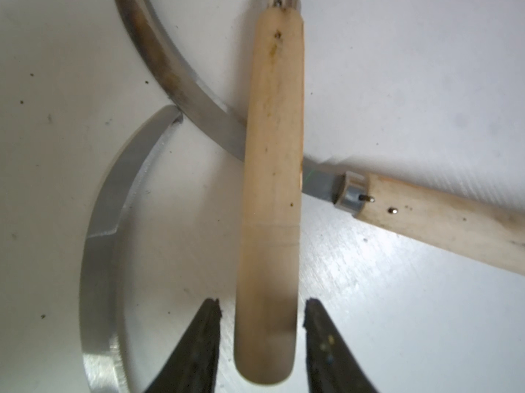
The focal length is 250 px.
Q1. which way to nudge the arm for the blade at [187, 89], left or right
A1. left

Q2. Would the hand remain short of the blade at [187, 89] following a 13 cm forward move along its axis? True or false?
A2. false

